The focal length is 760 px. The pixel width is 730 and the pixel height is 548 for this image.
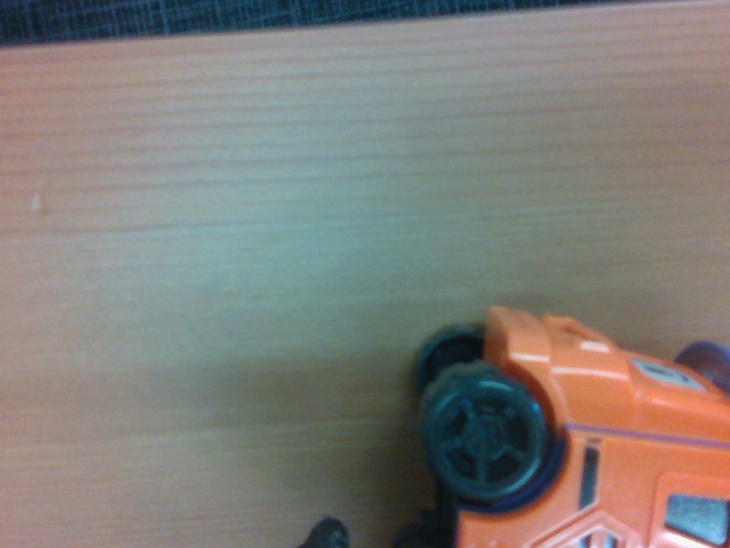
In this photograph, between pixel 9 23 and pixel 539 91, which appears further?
pixel 9 23

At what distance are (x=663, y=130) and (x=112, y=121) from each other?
124 millimetres

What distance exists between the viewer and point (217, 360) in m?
0.18

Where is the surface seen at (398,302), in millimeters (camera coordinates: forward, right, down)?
(175, 8, 7)

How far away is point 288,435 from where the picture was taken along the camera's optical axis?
0.582ft

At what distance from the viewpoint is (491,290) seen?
17.5cm

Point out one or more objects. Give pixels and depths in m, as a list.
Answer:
- car (602,457): 0.123 m

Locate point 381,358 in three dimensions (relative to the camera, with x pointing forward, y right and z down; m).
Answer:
(0.176, 0.004, 0.019)

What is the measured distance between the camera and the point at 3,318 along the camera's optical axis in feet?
0.58

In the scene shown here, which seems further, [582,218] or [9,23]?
[9,23]

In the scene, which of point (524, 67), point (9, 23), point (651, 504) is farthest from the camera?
point (9, 23)

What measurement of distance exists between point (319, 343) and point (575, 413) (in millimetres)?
67

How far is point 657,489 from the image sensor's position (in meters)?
0.12

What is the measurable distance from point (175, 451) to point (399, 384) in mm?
54

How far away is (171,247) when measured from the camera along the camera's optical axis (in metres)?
0.17

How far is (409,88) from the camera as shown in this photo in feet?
0.56

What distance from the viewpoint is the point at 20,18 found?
67.0cm
